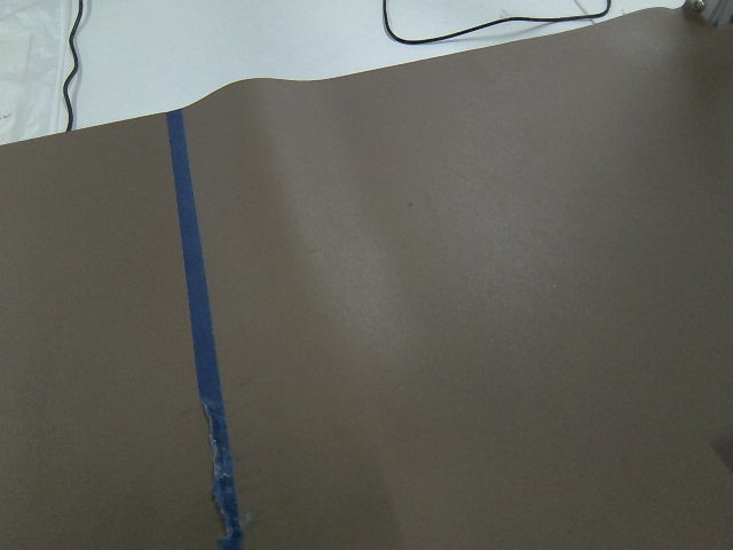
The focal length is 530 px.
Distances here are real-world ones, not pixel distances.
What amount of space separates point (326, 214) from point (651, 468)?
19.6cm

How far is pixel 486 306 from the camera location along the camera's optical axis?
0.866ft

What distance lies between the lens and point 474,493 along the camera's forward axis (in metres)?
0.219

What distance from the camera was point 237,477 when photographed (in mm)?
224

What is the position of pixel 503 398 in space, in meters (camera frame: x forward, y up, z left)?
(0.240, -0.054, -0.061)

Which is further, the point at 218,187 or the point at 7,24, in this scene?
the point at 7,24

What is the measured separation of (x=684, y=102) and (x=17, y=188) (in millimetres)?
411

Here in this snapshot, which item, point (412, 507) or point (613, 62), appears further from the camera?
point (613, 62)

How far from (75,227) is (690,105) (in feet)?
1.235

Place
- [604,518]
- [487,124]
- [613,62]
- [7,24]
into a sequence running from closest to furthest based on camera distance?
[604,518]
[487,124]
[613,62]
[7,24]

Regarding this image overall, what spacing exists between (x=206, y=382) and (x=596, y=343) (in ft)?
0.602

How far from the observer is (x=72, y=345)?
258 mm

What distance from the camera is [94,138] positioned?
13.01 inches

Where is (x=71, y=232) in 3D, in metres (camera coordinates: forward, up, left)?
(0.293, 0.025, 0.163)

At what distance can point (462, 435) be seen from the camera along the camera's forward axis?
23.1 centimetres

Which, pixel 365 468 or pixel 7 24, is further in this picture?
pixel 7 24

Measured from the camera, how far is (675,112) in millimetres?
332

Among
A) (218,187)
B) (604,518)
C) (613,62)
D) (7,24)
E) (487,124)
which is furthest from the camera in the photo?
(7,24)

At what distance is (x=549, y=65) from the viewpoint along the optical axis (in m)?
0.357

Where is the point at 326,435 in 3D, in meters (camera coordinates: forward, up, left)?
(0.232, -0.069, 0.017)

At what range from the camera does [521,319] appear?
26.0 cm

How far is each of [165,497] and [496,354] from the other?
157 mm

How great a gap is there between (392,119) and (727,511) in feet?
0.859
